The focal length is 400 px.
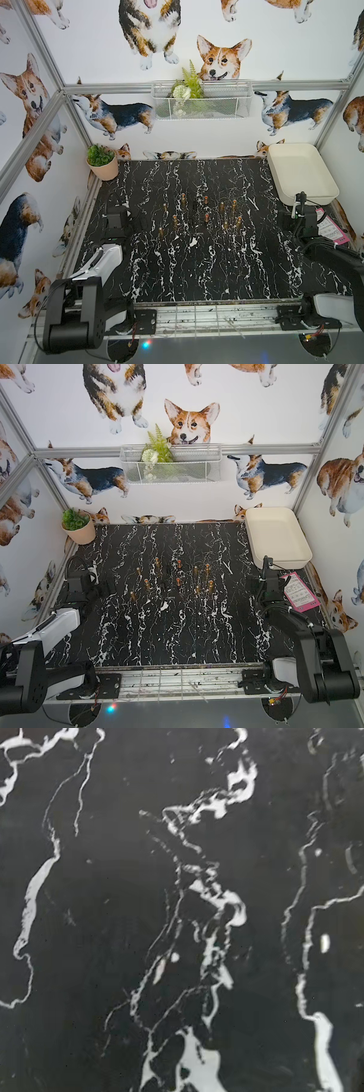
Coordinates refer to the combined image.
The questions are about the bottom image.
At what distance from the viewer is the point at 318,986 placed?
19.6 centimetres

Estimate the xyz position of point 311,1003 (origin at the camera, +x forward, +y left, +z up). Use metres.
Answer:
(0.193, -0.059, -0.038)

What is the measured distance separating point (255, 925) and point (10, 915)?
118mm

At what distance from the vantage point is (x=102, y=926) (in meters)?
0.19

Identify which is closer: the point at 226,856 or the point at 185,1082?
the point at 185,1082

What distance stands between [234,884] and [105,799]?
0.08 meters

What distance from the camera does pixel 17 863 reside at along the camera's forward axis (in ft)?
0.64

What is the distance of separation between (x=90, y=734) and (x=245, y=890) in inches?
4.90

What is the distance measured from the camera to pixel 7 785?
0.21m

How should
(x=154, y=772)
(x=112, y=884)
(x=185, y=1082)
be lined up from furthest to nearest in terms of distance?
(x=154, y=772) → (x=112, y=884) → (x=185, y=1082)

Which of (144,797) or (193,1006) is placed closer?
(193,1006)

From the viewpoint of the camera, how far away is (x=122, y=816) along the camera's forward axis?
0.689 ft

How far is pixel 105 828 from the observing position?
20.7 cm

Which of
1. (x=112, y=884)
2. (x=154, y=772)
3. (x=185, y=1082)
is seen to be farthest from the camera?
(x=154, y=772)

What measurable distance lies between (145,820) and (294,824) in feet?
0.27

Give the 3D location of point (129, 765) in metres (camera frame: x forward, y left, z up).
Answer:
(0.220, 0.031, 0.079)

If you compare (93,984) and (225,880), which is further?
(225,880)

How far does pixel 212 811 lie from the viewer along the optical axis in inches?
8.53

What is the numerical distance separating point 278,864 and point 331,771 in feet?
0.23

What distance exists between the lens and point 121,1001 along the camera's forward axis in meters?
0.18

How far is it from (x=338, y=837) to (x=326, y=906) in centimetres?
4.0

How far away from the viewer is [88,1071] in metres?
0.17

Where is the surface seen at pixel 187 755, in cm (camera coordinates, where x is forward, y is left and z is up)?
(22.6, -0.3, 8.6)
